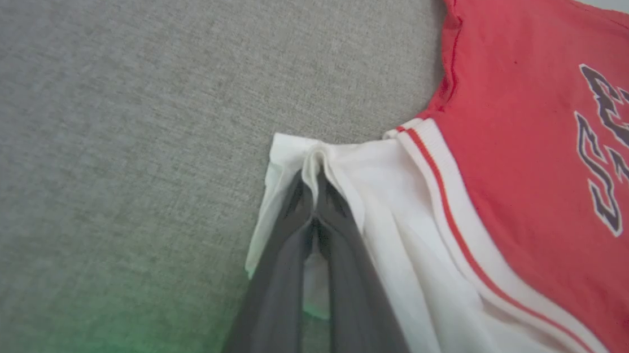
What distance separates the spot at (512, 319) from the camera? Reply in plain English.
Maybe 9.9cm.
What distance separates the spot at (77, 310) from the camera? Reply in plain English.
Maybe 6.9cm.
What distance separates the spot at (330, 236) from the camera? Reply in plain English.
Maybe 7.6cm.
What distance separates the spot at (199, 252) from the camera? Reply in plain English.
Maybe 8.1cm.
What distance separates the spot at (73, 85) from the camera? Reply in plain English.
Maybe 8.1cm.
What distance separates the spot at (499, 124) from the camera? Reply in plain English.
Maybe 13.3cm.
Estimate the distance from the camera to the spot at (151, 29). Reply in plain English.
It's roughly 9.4cm from the lens.
